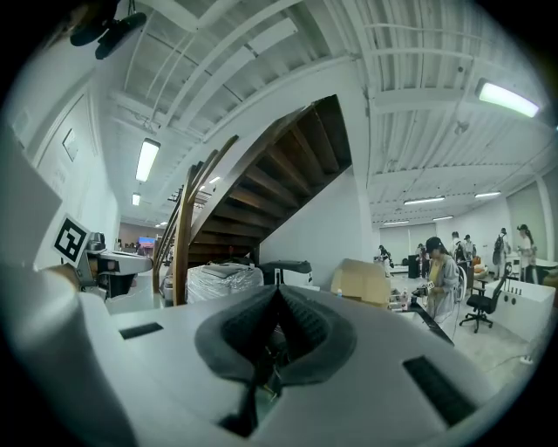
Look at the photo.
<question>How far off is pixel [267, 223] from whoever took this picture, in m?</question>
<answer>Roughly 2.06 m</answer>
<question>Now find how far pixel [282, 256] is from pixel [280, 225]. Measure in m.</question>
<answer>Roughly 0.52 m</answer>
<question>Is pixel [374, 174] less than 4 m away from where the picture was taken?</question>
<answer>Yes</answer>
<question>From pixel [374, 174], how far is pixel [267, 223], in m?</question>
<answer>Roughly 2.18 m</answer>
